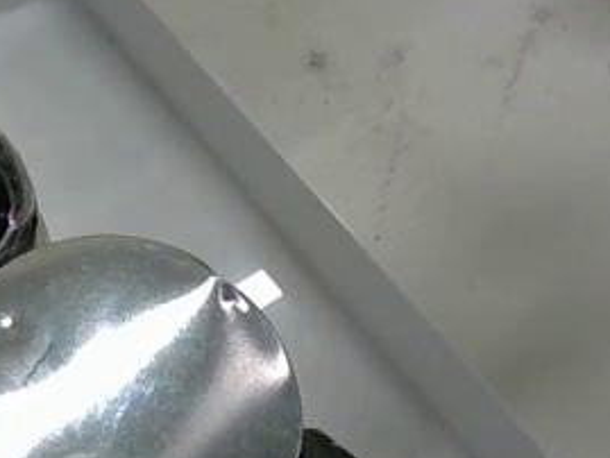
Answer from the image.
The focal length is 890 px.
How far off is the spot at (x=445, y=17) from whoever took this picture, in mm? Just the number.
385
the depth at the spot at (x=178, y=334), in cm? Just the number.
13.0
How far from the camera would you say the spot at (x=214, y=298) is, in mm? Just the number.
135
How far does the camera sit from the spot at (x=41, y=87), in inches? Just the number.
12.9
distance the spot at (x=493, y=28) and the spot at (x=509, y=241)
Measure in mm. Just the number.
95
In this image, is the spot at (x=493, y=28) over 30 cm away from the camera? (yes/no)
yes
